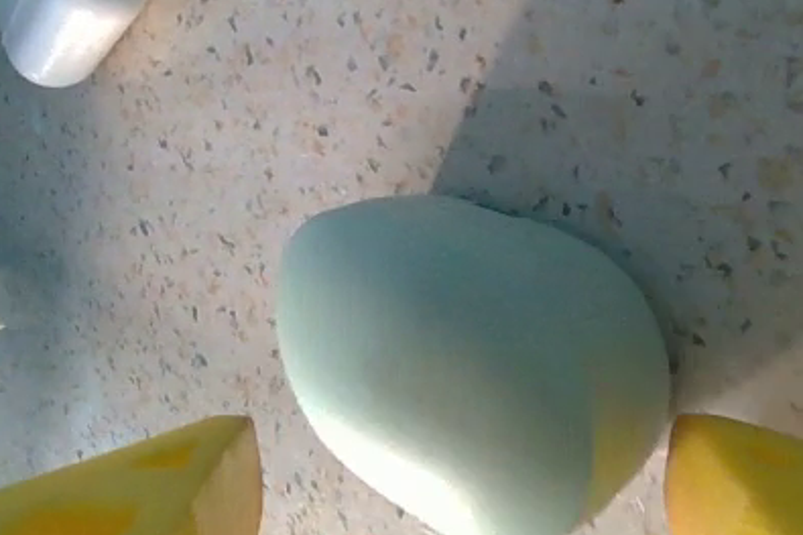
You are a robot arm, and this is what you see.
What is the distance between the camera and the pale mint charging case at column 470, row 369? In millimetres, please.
About 95 millimetres.
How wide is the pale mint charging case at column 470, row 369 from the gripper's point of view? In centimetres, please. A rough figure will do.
About 6 centimetres.
